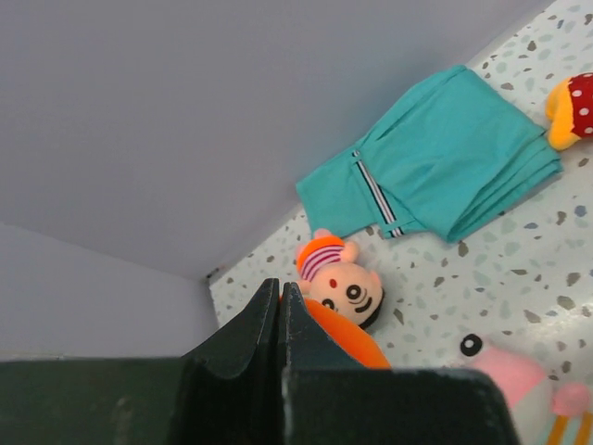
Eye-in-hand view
If I'm looking through this camera, how far away is point [36, 260]? Tell me briefly. Answer: Looks like 0.577 metres.
Say the depth of point [386, 221]. Tell me briefly. Answer: Maybe 0.577 metres.
From where this photo was taken, how far away is point [548, 348]? Tell me briefly. Answer: Approximately 0.430 metres.
Need the camera-distance difference: point [499, 139] minus point [577, 109]. Tell me briefly. Answer: Roughly 0.075 metres.
Depth comparison between point [31, 346] and point [147, 275]: which is farther? Tell me briefly. Answer: Point [147, 275] lies farther out.
